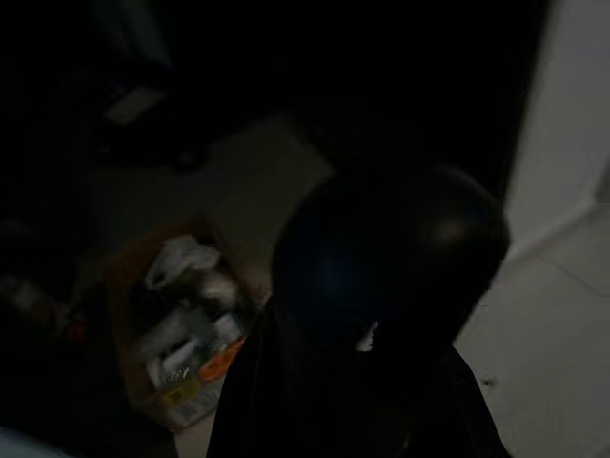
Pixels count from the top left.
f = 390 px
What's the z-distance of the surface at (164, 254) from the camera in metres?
0.925 m

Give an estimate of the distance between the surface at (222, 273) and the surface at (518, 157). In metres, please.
0.630 m

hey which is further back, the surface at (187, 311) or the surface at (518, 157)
the surface at (187, 311)

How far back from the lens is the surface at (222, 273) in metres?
0.875 m

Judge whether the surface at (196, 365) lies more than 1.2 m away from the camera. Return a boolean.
false

